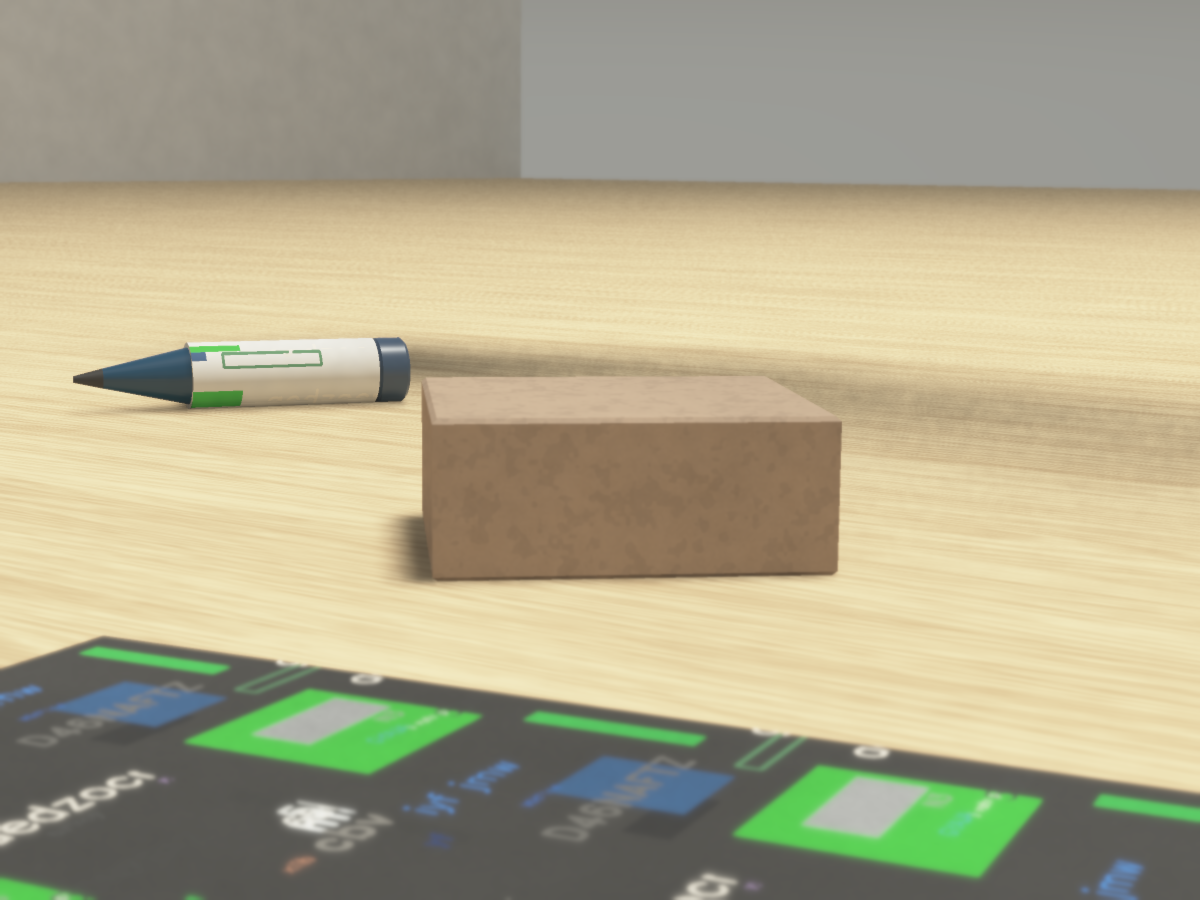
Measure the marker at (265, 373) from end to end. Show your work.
Real size ≈ 8.9 cm
Edges: (73, 378), (410, 370)
Size in pixels = √((410 − 73)² + (378 − 370)²) = 337 px
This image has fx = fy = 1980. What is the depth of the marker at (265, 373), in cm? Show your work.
Depth = focal length × real size ÷ size in pixels = 1980 × 8.9 ÷ 337 = 52.3 cm
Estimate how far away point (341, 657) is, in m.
0.271
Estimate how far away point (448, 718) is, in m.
0.206
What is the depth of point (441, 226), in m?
1.865
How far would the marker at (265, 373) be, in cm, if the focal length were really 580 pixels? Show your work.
Depth = focal length × real size ÷ size in pixels = 580 × 8.9 ÷ 337 = 15.3 cm
